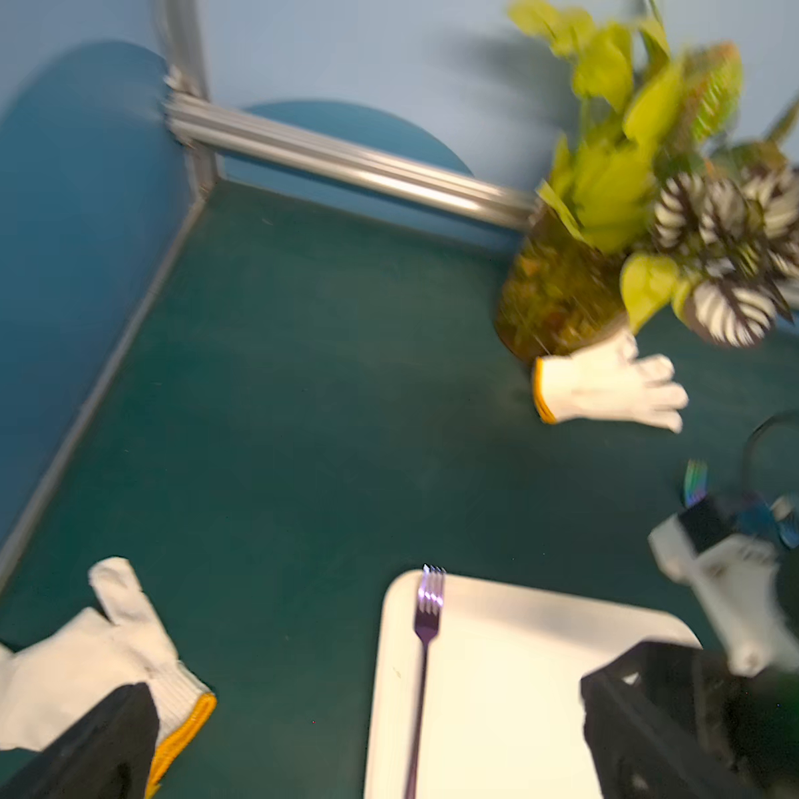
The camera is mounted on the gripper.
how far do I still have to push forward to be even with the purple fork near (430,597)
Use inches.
9.2
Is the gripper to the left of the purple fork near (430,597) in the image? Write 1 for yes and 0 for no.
1
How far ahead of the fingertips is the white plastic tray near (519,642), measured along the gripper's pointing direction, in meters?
0.215
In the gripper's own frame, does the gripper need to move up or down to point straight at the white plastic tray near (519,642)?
down
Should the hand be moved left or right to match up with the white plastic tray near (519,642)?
right
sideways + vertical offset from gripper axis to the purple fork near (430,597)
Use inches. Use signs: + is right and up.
(2.1, -8.6)
